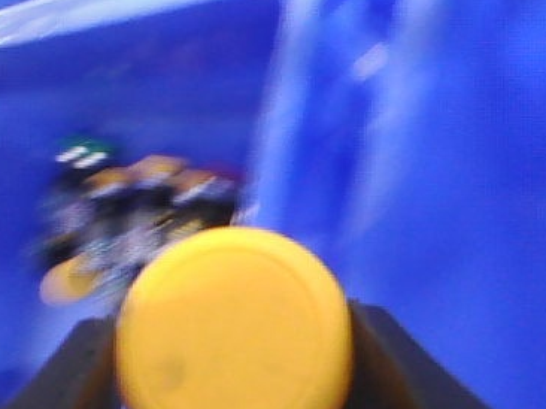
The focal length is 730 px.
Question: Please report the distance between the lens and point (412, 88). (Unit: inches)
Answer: 8.4 inches.

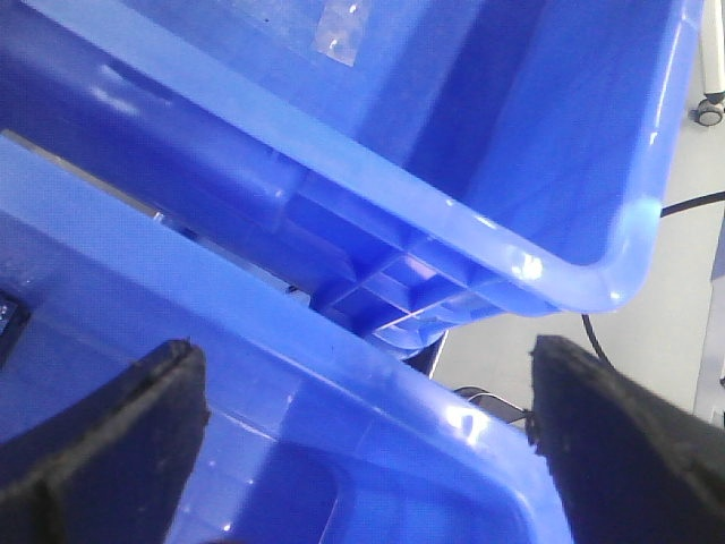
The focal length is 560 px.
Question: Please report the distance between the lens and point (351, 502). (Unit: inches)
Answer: 10.1 inches.

